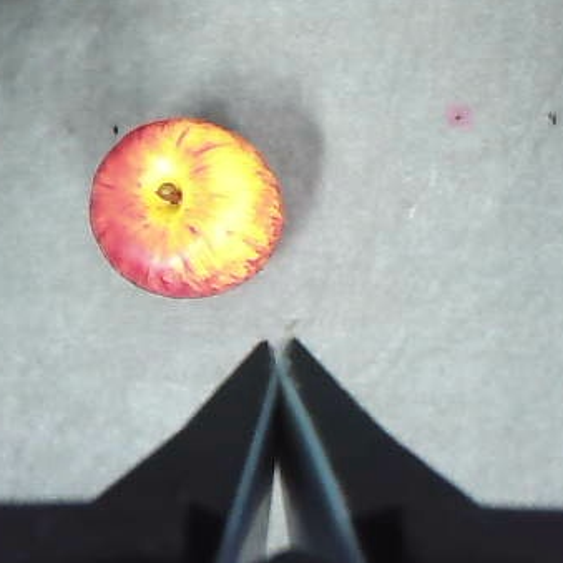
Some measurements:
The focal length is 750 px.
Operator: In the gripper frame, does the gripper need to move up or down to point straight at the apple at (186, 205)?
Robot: Down.
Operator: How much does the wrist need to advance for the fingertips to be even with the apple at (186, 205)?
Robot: Approx. 15.3 cm.
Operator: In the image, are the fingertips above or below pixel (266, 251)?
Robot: Below.
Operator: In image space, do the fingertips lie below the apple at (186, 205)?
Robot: Yes.
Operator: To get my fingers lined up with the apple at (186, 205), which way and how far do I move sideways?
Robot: 3.6 cm to the left.
